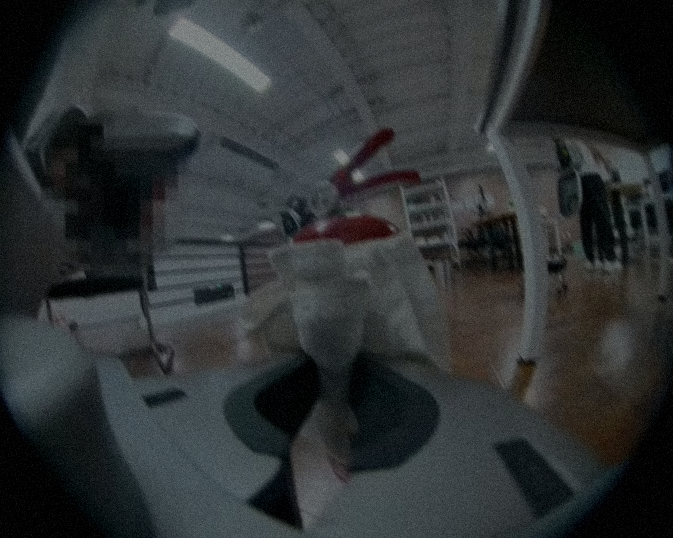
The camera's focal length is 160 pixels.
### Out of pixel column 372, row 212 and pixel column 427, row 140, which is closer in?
Pixel column 427, row 140

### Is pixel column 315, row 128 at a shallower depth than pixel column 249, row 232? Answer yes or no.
Yes

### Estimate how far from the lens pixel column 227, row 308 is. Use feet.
About 6.7ft

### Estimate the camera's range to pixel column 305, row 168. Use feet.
About 11.7ft

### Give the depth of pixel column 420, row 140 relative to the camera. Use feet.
About 9.6ft

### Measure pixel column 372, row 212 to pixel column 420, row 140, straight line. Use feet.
About 7.5ft

